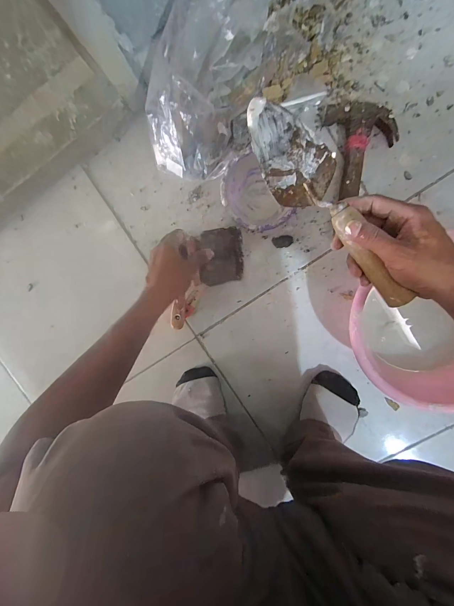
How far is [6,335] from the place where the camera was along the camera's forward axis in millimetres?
575

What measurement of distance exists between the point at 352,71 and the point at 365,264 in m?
0.375

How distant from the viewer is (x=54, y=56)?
0.498 meters

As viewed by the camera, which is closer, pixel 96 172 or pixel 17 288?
pixel 96 172

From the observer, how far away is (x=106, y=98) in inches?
17.36

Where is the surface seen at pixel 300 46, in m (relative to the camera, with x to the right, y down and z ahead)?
(0.118, -0.414, 0.427)

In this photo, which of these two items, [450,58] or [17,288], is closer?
[450,58]

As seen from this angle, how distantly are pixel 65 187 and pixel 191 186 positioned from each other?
245mm

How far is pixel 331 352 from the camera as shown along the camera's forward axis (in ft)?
1.665

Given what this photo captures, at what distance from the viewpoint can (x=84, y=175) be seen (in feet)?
1.676

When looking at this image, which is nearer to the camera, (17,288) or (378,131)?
(378,131)

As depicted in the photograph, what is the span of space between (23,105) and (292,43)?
51.0 centimetres

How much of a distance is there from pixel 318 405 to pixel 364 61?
23.38 inches

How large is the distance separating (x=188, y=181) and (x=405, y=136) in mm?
379

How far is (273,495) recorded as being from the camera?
54.7 centimetres

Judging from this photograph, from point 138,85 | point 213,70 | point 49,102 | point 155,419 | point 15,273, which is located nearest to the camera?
point 155,419

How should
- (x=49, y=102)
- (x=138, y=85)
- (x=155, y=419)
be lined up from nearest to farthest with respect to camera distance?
1. (x=155, y=419)
2. (x=138, y=85)
3. (x=49, y=102)

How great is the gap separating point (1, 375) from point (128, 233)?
0.442 meters

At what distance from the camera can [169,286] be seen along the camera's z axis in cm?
39.4

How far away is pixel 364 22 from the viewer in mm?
431

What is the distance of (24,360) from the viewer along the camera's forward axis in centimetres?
56.3

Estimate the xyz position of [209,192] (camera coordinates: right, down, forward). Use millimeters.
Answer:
(-33, -205, 493)

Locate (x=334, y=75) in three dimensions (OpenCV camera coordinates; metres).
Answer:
(0.179, -0.380, 0.443)
